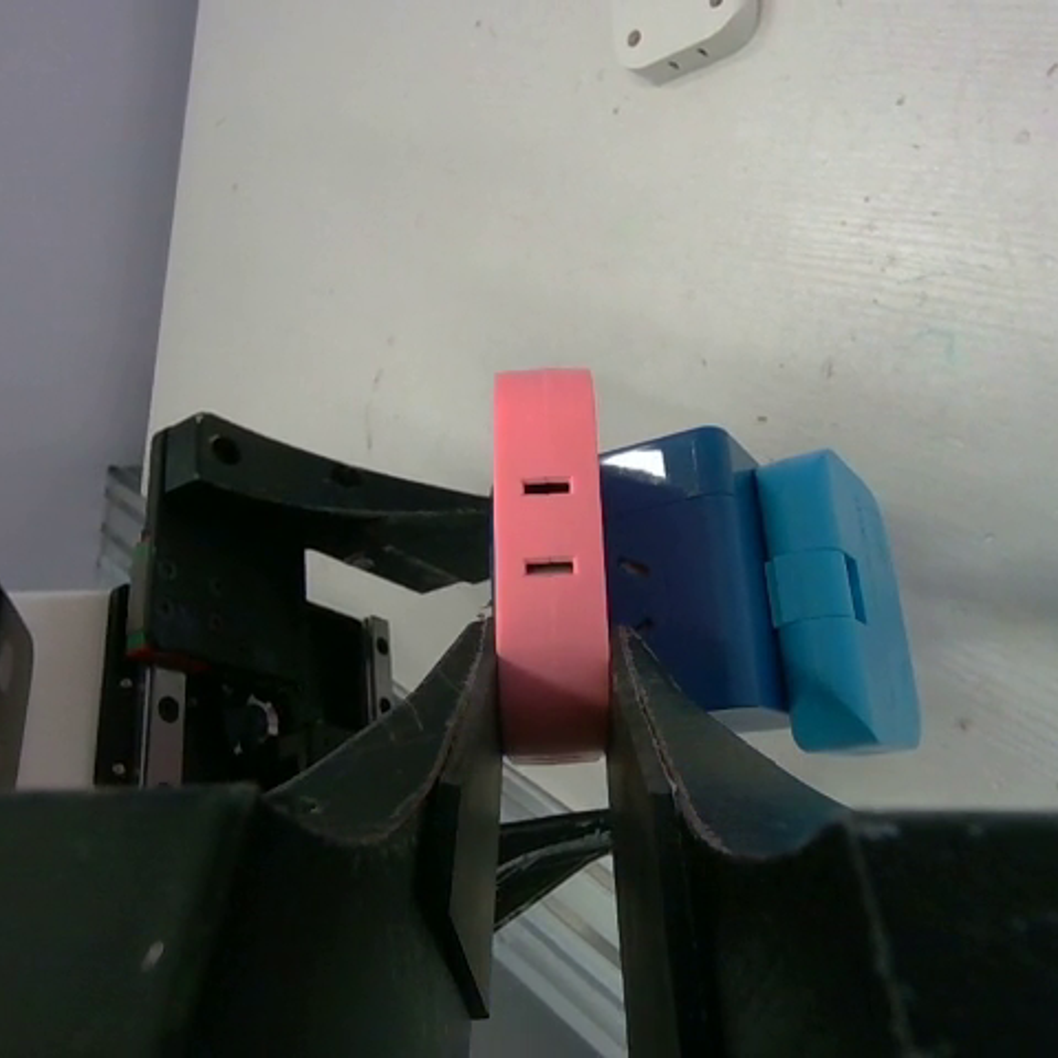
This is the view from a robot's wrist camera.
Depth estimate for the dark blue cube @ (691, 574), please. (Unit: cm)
about 17.1 cm
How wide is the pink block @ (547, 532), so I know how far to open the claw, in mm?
about 16 mm
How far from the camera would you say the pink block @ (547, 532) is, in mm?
about 132 mm
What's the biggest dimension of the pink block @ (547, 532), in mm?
about 62 mm
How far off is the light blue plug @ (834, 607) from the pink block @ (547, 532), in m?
about 0.068 m
